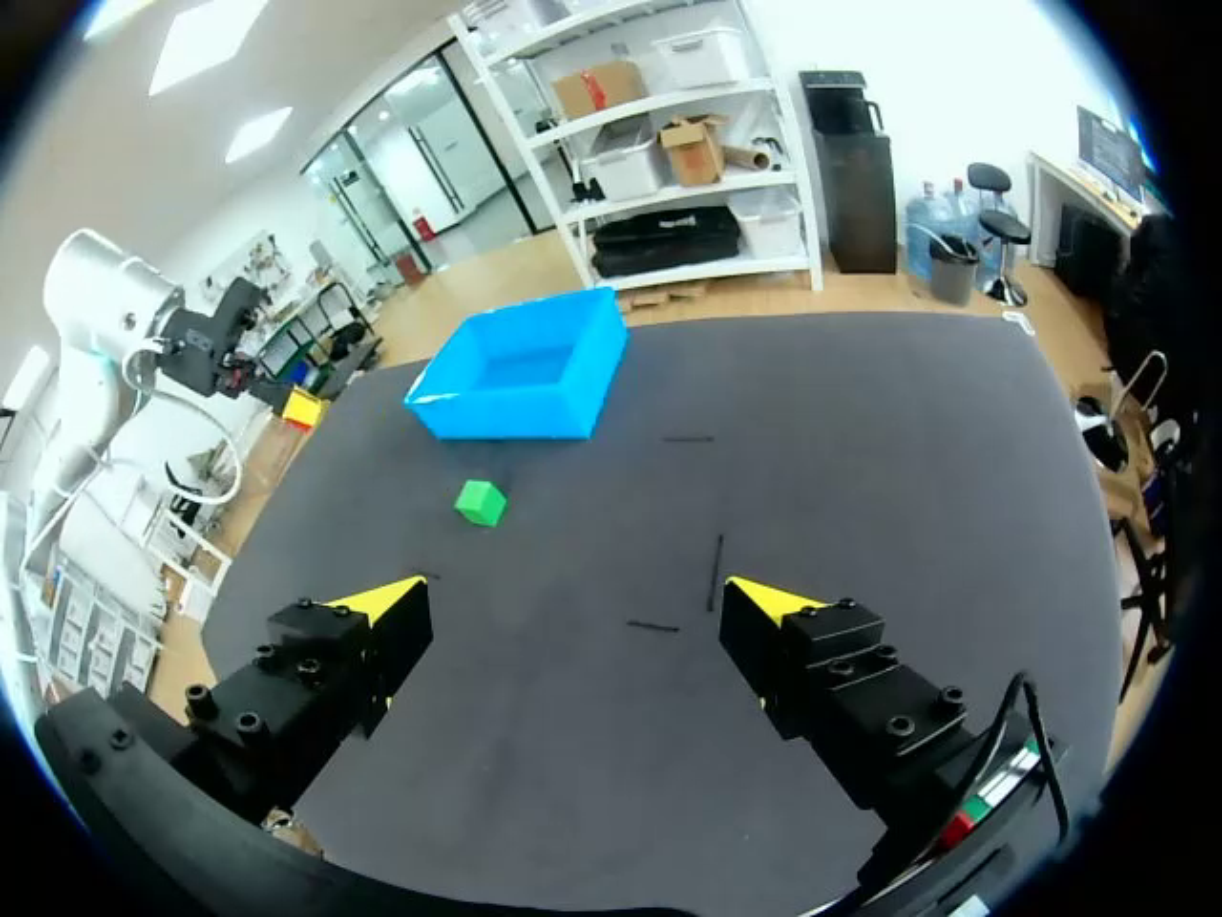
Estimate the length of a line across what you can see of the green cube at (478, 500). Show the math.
Real size: about 4.5 cm
Edge pixels: (460, 492), (503, 513)
Apparent size = sqrt((503 - 460)^2 + (513 - 492)^2) = 48 px
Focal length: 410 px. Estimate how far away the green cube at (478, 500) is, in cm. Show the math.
Distance = focal length * real size / apparent size = 410 * 4.5 / 48 = 38.4 cm
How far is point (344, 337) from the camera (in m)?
3.276
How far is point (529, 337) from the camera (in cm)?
51.0
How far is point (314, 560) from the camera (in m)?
0.433
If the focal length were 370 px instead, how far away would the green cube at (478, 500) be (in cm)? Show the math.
Distance = focal length * real size / apparent size = 370 * 4.5 / 48 = 34.7 cm
